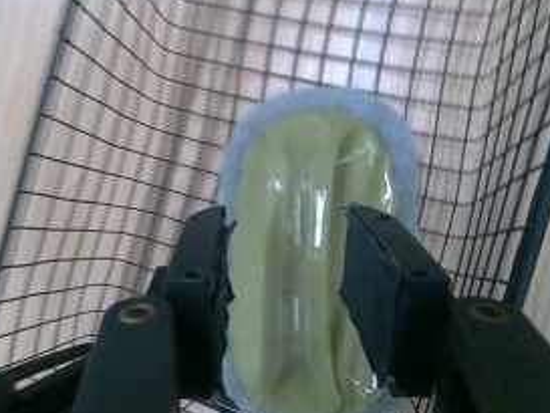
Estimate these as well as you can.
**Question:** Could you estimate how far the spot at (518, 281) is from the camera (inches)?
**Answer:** 3.9 in.

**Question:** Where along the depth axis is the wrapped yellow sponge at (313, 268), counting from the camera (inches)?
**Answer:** 6.0 in.

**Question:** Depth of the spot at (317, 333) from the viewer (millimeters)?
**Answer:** 152 mm.

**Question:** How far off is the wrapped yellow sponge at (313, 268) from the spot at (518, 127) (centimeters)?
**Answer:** 10.3 cm.

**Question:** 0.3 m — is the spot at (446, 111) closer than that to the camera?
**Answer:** Yes.

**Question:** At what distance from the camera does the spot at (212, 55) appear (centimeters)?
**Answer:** 21.1 cm.

